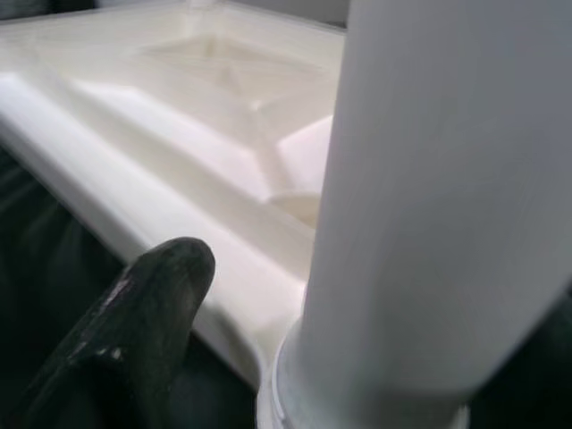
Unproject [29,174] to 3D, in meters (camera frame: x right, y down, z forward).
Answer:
(-0.135, -0.018, 0.190)

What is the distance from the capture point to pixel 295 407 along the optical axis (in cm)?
7.0

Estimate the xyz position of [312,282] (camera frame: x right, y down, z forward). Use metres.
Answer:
(0.005, 0.013, 0.063)

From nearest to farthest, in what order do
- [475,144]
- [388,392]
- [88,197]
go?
[475,144]
[388,392]
[88,197]

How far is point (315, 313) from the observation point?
0.062 meters

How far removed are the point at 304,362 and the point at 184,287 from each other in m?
0.028

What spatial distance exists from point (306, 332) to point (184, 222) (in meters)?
0.090

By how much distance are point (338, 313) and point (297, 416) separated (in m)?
0.028

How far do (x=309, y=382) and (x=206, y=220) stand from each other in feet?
0.290

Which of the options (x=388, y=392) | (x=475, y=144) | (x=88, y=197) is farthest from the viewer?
(x=88, y=197)

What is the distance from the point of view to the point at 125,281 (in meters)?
0.068

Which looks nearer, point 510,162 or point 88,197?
point 510,162

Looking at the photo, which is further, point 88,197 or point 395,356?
point 88,197

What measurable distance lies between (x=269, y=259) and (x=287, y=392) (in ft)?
0.200

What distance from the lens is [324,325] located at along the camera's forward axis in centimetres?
6.1

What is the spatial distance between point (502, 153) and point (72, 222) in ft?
0.583

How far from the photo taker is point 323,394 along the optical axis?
0.066m

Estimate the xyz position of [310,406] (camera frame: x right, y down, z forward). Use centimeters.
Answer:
(0.5, 3.7, 6.8)

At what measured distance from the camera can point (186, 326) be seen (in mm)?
69

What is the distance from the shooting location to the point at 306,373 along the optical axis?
0.070 m

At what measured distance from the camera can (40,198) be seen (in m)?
0.176

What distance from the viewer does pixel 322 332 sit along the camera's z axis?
0.062 m
